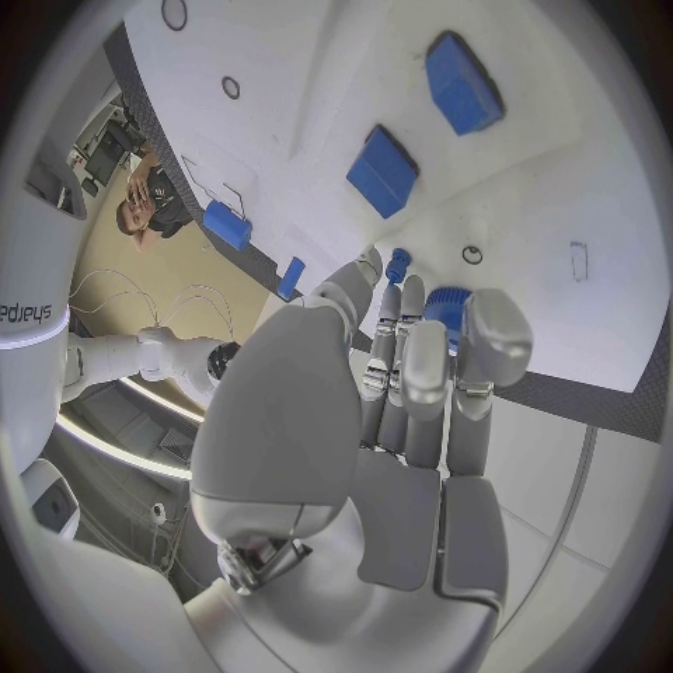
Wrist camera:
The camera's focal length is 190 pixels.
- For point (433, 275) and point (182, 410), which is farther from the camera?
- point (182, 410)
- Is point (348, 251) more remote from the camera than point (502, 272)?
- yes
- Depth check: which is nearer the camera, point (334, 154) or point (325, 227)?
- point (334, 154)
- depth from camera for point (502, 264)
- 7.1 centimeters
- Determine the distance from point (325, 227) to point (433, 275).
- 8.2 centimeters
